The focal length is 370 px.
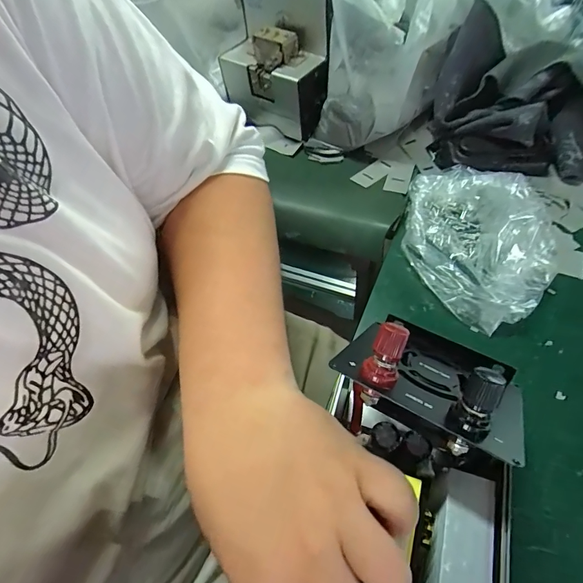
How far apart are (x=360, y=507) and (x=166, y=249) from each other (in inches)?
7.73

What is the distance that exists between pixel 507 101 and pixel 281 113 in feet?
0.820

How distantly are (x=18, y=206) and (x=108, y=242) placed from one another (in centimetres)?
4.8

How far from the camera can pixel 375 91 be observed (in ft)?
1.298

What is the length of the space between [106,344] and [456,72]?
44.8cm

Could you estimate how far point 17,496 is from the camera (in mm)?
196

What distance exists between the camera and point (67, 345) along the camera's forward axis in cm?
19.2

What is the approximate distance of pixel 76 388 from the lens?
0.208 meters

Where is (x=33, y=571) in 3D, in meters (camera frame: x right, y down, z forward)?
(-0.140, 0.153, 0.202)

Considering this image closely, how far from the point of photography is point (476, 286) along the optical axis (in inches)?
12.28

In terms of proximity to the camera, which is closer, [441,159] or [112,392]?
[112,392]

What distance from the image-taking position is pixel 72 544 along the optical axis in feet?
0.711

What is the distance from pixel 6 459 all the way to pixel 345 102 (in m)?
0.410

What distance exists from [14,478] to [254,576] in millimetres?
139

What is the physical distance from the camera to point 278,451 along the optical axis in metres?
0.172

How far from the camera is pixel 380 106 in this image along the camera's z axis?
40.3cm

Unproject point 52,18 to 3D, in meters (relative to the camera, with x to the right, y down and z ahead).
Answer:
(-0.107, -0.122, 0.166)

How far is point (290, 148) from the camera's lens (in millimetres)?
458

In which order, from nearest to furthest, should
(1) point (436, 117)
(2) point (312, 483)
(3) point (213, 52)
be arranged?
(2) point (312, 483)
(1) point (436, 117)
(3) point (213, 52)

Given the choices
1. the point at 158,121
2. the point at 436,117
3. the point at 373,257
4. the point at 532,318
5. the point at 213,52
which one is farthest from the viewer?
the point at 213,52

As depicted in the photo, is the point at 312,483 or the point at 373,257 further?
the point at 373,257

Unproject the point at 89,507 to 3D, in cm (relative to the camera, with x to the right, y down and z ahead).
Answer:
(-11.9, 12.8, 21.9)
